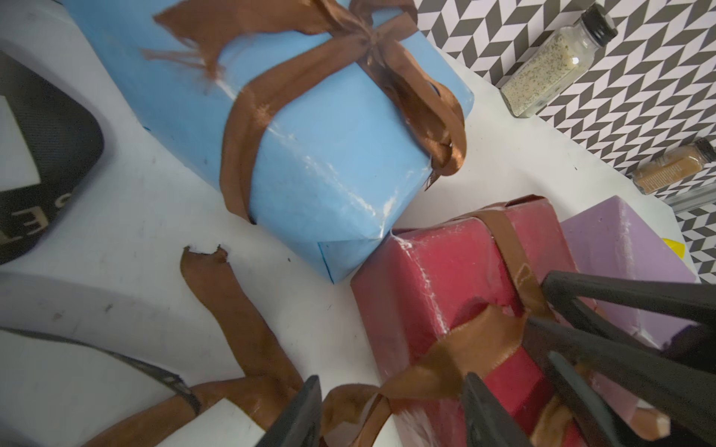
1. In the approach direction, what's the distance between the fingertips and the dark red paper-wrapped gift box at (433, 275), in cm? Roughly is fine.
3 cm
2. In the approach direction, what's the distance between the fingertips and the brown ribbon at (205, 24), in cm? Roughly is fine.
5 cm
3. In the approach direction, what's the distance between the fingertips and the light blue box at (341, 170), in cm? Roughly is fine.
4 cm
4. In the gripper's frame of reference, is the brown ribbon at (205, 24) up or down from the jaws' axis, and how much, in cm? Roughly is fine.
up 11 cm
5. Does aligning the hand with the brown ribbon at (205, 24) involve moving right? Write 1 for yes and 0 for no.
0
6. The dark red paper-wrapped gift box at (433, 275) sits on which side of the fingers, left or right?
right
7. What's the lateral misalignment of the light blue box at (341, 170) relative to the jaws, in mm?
left 13 mm
